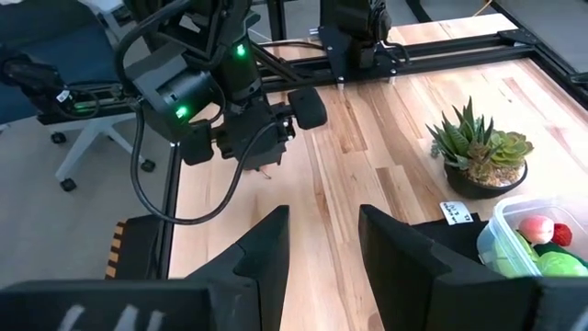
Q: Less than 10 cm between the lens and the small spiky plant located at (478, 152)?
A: no
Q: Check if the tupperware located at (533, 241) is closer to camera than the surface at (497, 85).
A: yes
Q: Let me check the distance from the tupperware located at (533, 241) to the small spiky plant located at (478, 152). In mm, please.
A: Roughly 120 mm in a straight line.
